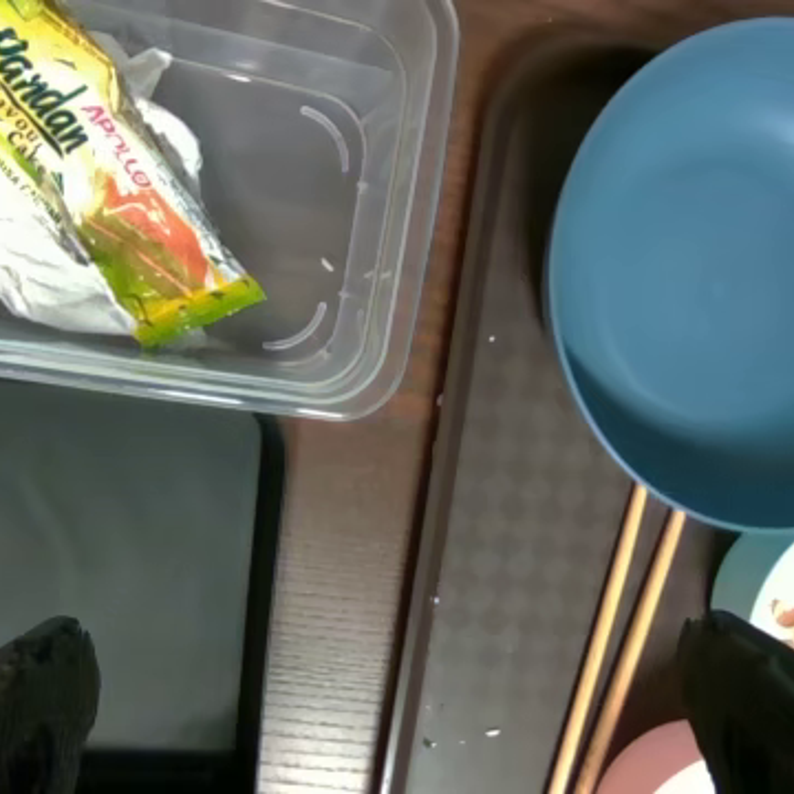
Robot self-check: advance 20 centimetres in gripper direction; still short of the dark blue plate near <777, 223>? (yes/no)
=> yes
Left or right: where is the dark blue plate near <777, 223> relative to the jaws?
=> right
